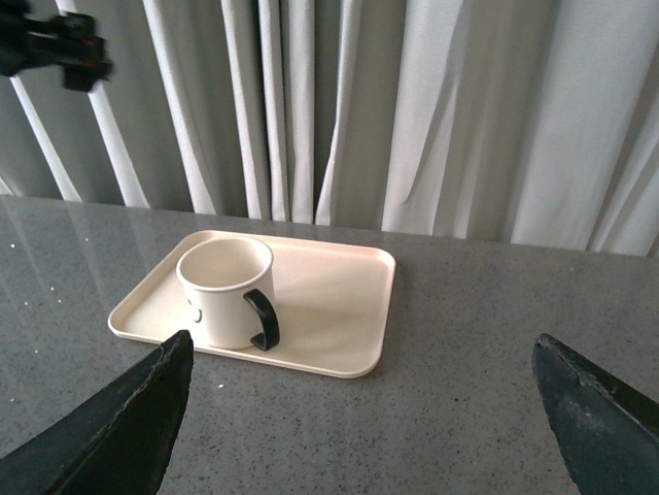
The mug width?
(A) 2 cm
(B) 4 cm
(C) 8 cm
(D) 15 cm
C
From end to end, how long is the mug?
(A) 12 cm
(B) 6 cm
A
What is the depth value of the mug?
(A) 47 cm
(B) 197 cm
(C) 23 cm
(D) 96 cm
A
